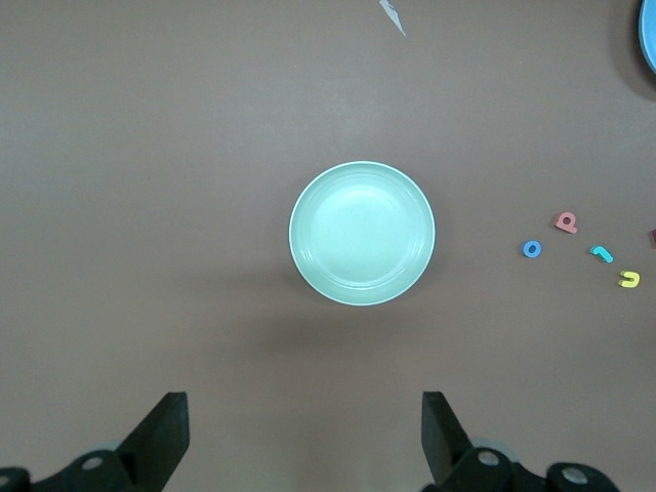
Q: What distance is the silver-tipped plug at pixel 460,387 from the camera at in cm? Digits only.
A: Not in this picture
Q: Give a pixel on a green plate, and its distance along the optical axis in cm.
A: 361,234, 55.9 centimeters
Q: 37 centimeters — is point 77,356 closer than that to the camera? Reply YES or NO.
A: NO
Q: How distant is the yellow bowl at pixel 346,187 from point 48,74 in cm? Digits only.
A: Yellow bowl not found
